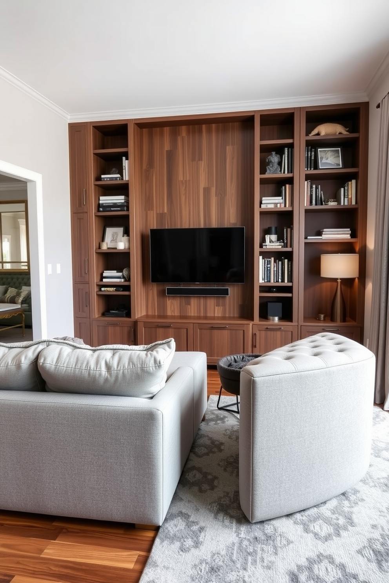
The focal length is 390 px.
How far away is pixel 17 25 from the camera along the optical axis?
9.22 feet

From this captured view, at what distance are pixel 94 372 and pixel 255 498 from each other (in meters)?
0.89

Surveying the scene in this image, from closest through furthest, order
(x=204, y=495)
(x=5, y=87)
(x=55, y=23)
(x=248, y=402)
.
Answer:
(x=248, y=402)
(x=204, y=495)
(x=55, y=23)
(x=5, y=87)

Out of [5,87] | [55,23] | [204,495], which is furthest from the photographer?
[5,87]

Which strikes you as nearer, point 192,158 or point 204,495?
point 204,495

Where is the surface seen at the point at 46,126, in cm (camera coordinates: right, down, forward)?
(-158, -177, 419)

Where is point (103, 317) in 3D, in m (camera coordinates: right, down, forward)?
(-1.10, 0.31, 4.71)

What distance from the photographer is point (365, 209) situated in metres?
4.06

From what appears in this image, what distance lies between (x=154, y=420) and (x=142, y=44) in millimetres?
2880

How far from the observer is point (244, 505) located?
70.0 inches

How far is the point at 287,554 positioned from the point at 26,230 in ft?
24.9

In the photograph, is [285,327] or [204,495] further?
[285,327]

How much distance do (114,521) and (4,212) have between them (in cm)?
751

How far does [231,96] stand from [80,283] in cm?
269

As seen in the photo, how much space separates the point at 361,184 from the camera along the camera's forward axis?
4.06 meters

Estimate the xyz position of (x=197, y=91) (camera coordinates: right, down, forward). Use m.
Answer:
(0.03, -2.03, 3.96)

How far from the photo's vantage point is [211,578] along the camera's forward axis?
145 centimetres

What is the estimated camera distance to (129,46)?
3.12m

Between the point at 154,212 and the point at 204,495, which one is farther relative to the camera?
the point at 154,212

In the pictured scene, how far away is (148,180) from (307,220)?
1969 mm

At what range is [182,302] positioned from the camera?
484 cm

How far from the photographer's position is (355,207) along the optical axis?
4090 millimetres

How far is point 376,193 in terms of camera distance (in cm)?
367
